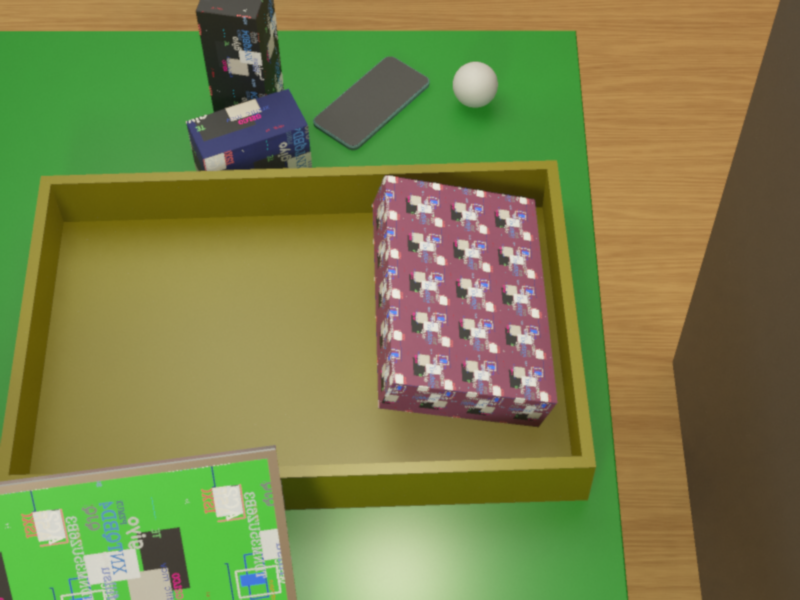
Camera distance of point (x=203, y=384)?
1.50 metres
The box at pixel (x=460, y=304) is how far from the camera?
1.46 metres
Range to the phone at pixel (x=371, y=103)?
1.73 metres
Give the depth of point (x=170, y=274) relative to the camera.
1.59 metres
